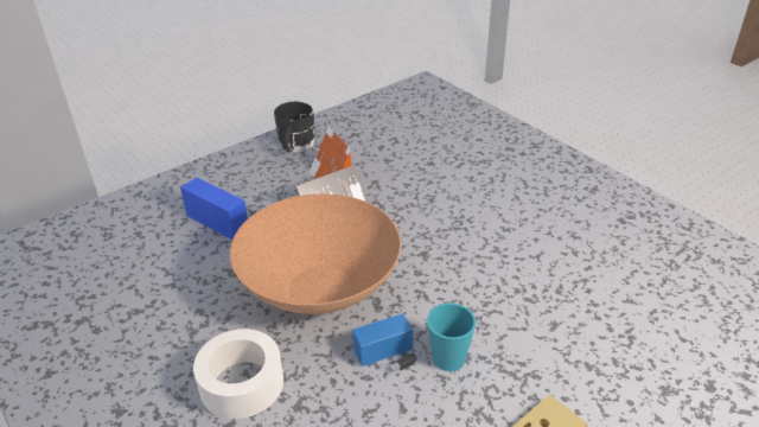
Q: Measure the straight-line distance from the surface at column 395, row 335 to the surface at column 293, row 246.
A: approximately 27 centimetres
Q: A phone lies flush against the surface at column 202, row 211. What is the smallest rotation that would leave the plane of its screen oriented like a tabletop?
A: approximately 90°
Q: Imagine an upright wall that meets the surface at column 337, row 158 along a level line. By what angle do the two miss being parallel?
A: approximately 29°
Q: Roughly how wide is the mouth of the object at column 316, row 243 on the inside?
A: approximately 25 centimetres
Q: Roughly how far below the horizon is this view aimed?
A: approximately 38°
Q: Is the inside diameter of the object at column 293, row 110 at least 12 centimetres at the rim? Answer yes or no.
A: no
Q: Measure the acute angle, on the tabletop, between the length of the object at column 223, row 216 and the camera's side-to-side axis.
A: approximately 36°
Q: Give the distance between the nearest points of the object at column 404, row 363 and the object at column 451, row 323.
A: approximately 2 centimetres
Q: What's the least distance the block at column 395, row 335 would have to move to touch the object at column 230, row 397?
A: approximately 11 centimetres
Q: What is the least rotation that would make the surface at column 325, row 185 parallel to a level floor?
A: approximately 50°
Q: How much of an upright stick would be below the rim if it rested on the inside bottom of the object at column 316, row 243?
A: approximately 9 centimetres
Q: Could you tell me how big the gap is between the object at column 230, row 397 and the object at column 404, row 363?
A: approximately 15 centimetres
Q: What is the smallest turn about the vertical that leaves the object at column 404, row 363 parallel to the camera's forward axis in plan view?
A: approximately 57°
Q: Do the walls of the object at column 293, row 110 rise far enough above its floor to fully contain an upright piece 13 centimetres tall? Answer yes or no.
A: no
